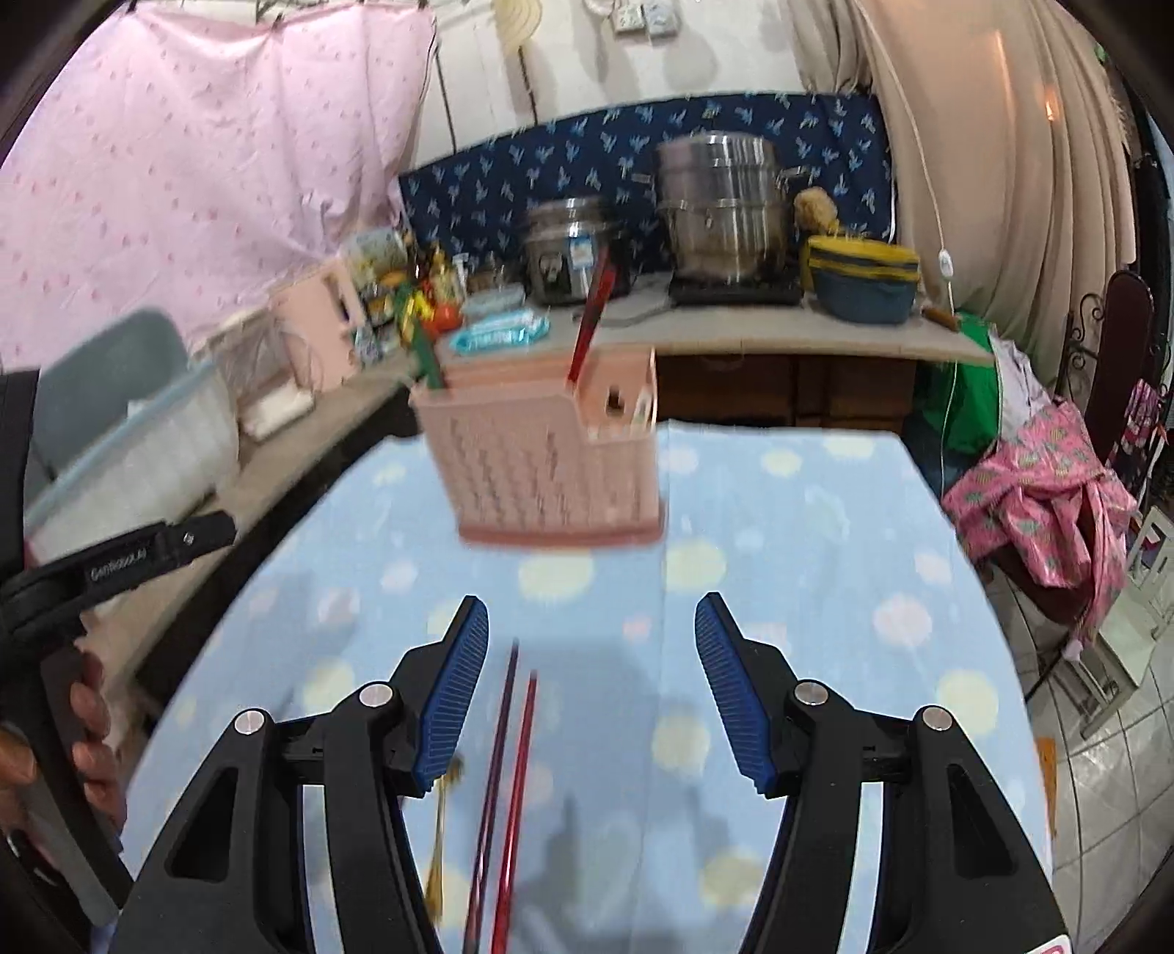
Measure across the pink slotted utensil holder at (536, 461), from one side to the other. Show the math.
Actual size ~ 15.8 cm
Edge pixels: (531, 356), (542, 545)
Apparent size = sqrt((542 - 531)**2 + (545 - 356)**2) = 189 px
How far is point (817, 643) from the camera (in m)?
0.264
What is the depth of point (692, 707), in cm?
24.5
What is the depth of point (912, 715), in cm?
20.0
